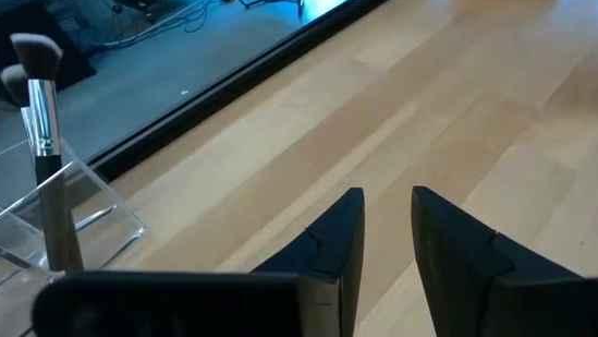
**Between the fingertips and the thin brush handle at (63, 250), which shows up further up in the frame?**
The fingertips.

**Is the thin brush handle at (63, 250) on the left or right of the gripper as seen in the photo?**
Left.

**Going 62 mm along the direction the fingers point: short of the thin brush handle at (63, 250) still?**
Yes.

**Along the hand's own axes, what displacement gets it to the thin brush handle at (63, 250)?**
192 mm to the left / 86 mm down / 91 mm forward.

